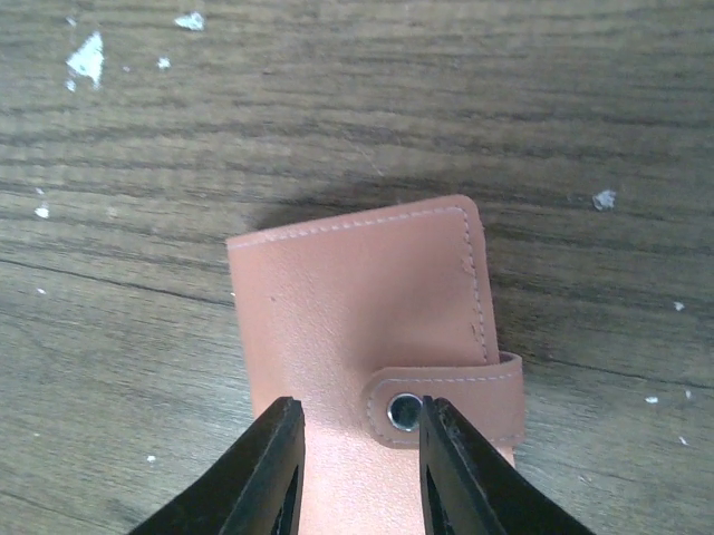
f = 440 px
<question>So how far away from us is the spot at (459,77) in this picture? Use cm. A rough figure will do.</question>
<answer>13</answer>
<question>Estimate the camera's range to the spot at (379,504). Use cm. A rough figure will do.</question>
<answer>12</answer>
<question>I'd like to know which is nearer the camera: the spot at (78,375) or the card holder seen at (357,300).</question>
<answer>card holder seen at (357,300)</answer>
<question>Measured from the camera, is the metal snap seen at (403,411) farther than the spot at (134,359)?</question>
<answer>no</answer>
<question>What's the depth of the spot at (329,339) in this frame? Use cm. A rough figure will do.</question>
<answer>12</answer>
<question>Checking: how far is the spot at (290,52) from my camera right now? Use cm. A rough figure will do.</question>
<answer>14</answer>
